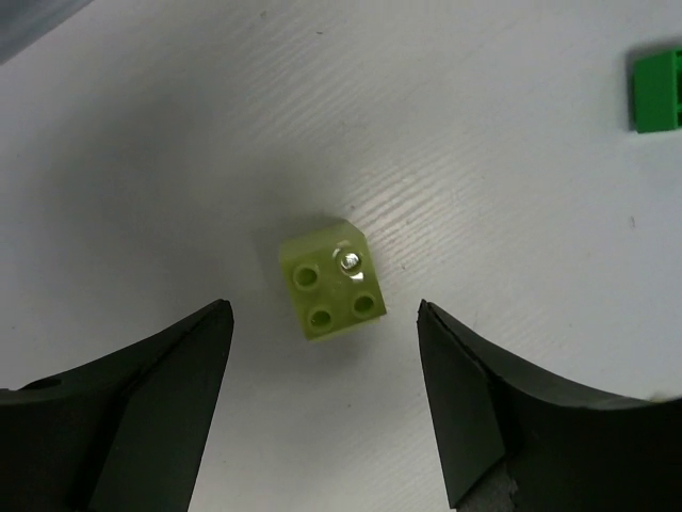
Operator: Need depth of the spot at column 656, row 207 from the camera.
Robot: About 19.9 centimetres.
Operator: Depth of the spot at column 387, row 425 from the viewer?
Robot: About 20.5 centimetres.
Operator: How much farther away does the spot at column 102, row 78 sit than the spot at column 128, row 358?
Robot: About 6.7 centimetres.
